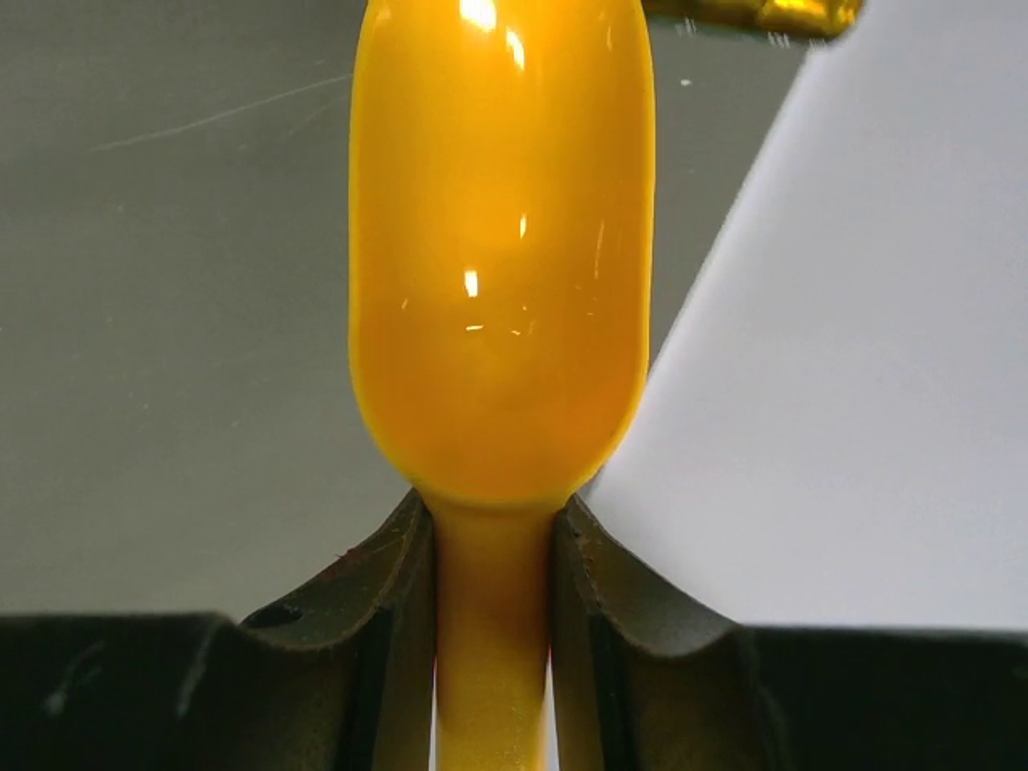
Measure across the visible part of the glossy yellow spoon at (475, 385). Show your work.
Actual span ≈ 5.3 cm
Opposite edges: (355, 385), (641, 385)
Span in pixels = 641 - 355 = 286 px
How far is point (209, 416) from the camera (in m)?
0.35
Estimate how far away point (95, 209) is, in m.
0.24
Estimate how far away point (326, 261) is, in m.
0.33
